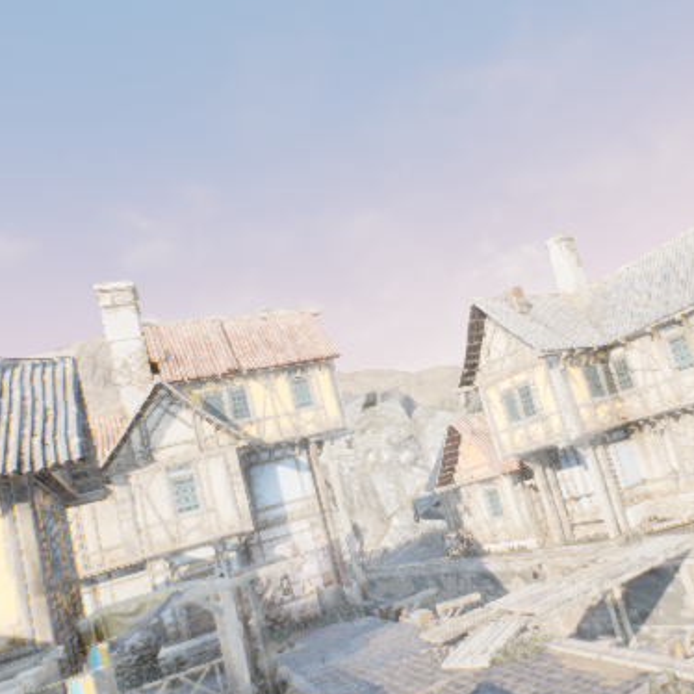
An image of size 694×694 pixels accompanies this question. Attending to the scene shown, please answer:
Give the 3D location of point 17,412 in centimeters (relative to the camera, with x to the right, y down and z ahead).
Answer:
(-613, 134, 1247)

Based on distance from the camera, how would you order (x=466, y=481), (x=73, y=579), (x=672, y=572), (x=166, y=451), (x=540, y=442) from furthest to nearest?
(x=466, y=481) → (x=166, y=451) → (x=540, y=442) → (x=672, y=572) → (x=73, y=579)

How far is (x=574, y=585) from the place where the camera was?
1445cm

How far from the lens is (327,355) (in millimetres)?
25126

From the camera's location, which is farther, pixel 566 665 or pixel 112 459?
pixel 112 459

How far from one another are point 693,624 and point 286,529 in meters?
14.6

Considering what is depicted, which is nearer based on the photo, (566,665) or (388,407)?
(566,665)

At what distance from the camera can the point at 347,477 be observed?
6170 centimetres

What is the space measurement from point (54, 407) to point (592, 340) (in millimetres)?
17046

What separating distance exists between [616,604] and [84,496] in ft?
54.3

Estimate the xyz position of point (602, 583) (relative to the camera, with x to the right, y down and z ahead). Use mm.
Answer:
(6588, 6147, 14091)

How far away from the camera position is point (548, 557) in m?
20.7

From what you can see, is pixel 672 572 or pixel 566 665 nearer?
pixel 566 665

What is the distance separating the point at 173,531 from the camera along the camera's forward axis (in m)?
21.4

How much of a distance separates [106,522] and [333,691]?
40.1 feet

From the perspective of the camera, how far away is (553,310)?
75.2 ft

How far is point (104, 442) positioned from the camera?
942 inches

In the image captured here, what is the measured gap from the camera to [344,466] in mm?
62534

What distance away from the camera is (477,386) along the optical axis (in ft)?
76.4

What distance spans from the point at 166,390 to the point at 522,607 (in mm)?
14939

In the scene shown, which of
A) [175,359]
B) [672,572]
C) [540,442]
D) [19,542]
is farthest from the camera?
[175,359]

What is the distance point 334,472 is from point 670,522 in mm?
13007

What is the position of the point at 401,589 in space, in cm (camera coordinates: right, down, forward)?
(291, 1251, 2957)
